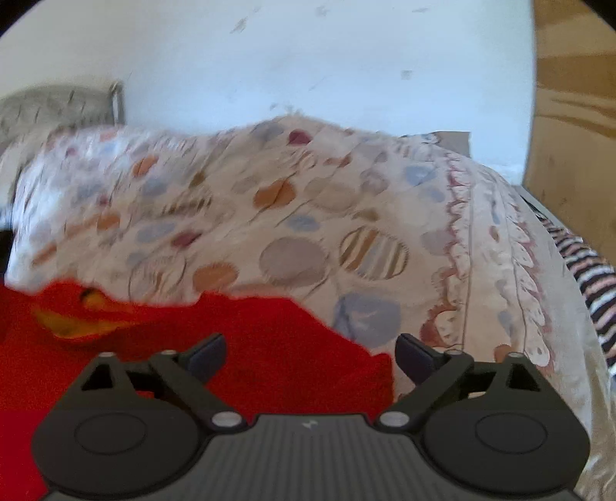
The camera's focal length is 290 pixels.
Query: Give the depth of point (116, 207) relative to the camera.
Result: Approx. 430mm
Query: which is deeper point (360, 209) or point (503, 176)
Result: Point (503, 176)
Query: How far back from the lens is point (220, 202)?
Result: Approx. 397mm
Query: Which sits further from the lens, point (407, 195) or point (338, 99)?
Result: Point (338, 99)
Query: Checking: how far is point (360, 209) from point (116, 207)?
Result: Approx. 430mm
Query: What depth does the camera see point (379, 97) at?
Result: Approx. 1038mm
